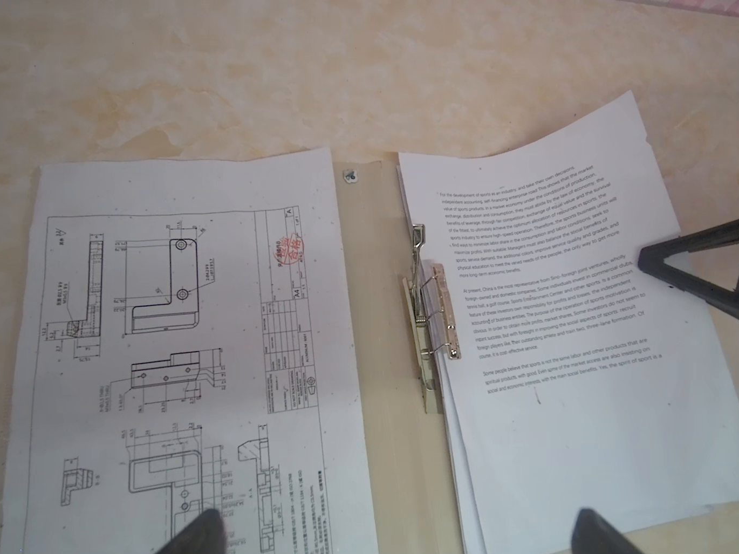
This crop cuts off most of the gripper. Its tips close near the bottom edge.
the drawing sheet at (187, 405) sideways correction: Left 0.135 metres.
the drawing sheet at (187, 405) approach depth from the jaw tips: 0.131 metres.
